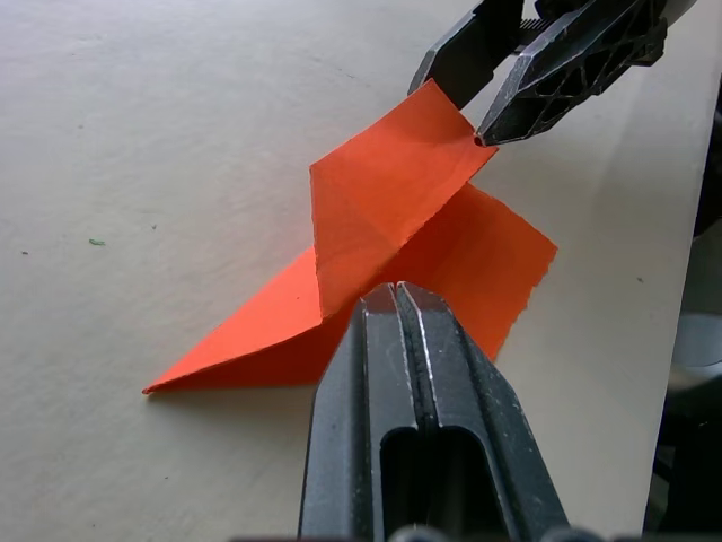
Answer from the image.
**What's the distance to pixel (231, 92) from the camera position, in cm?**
19.6 cm

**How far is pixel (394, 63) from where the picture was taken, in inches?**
9.4 in

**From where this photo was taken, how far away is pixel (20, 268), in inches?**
5.2 in

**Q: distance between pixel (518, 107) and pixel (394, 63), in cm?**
11.0 cm

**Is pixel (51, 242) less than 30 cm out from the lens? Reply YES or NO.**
YES

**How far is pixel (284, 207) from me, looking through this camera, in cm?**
16.9 cm

